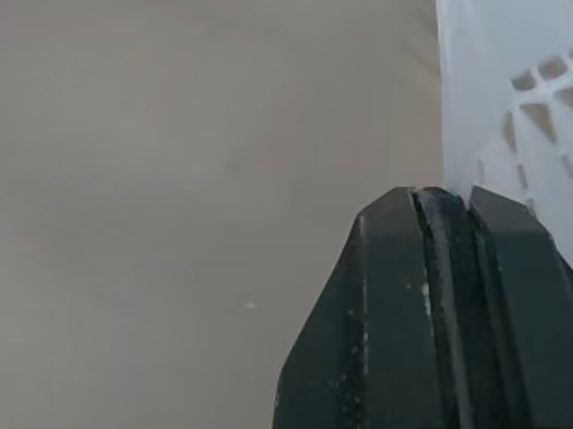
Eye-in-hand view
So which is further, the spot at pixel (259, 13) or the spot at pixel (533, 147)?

The spot at pixel (259, 13).

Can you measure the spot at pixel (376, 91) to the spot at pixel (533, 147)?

3.0cm.

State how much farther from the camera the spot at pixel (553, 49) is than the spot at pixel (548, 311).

5.5cm.

